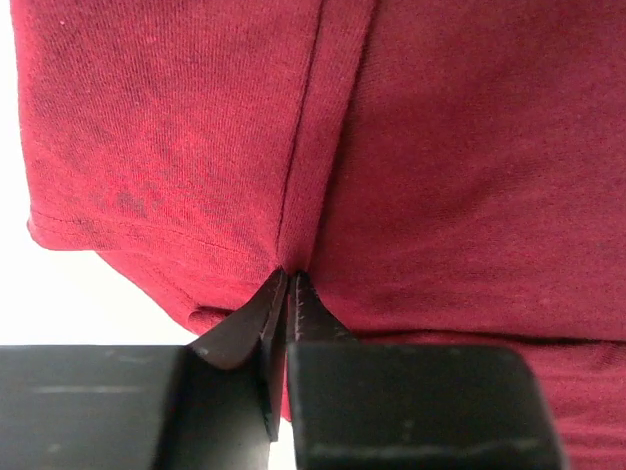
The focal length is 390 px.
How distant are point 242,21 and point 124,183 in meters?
0.073

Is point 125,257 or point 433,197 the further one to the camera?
point 125,257

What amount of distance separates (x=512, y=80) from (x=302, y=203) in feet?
0.190

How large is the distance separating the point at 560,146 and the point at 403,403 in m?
0.076

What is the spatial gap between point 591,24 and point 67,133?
0.425 ft

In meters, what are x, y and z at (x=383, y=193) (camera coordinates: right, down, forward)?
(0.019, -0.011, 0.105)

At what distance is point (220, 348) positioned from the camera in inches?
3.02

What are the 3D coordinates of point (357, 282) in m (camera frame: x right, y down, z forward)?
(0.015, 0.016, 0.133)

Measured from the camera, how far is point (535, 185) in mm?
91

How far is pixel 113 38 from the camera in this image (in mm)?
90

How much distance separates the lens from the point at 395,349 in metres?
0.035

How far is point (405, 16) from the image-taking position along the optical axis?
0.238 ft

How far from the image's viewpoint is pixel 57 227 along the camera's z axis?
148 millimetres

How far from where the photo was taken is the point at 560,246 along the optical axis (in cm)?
10.1

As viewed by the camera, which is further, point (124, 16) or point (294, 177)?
point (294, 177)

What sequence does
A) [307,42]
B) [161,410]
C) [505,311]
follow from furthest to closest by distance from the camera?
1. [505,311]
2. [307,42]
3. [161,410]

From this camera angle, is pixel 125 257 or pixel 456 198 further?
pixel 125 257

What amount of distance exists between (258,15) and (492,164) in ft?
0.198

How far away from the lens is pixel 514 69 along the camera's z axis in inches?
2.95

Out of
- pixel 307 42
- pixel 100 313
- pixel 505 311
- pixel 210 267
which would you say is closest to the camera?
pixel 307 42

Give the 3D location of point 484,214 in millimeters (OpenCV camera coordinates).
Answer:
(43, -5, 100)

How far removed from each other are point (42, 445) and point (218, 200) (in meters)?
0.095

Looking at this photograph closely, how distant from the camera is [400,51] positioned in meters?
0.078
